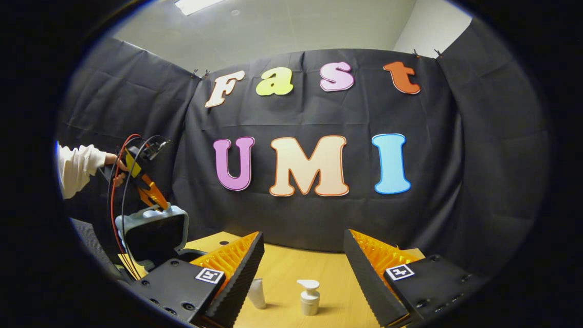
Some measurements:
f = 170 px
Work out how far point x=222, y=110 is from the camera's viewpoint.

100.3 cm

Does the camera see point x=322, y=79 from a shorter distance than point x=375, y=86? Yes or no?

no

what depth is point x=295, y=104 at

86.9 cm

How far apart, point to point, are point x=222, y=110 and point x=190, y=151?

38.4 cm

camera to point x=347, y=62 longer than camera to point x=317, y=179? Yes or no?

yes

